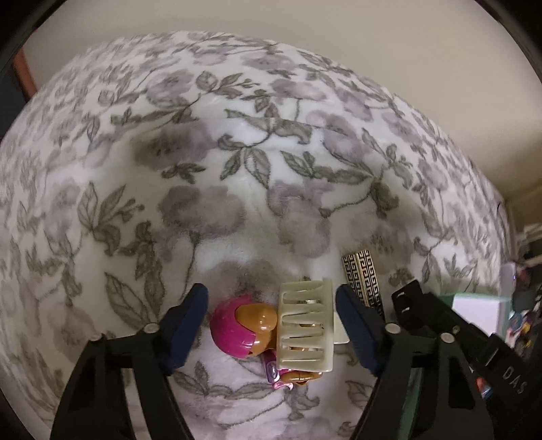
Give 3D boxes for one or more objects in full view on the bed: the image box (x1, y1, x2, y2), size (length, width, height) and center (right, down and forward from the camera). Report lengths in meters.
1. cream plastic hair clip: [276, 279, 334, 372], [0.047, 0.025, 0.053], [0.015, 0.059, 0.109] m

